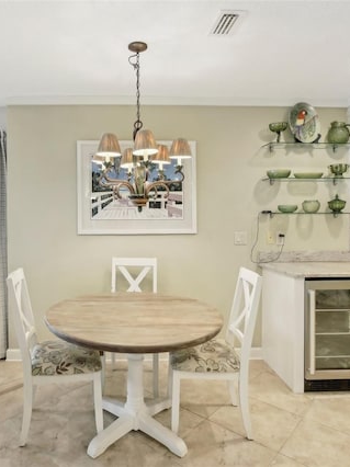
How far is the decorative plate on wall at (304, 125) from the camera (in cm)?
304.1
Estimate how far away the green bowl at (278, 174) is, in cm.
294.5
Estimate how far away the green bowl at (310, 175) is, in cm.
295.1
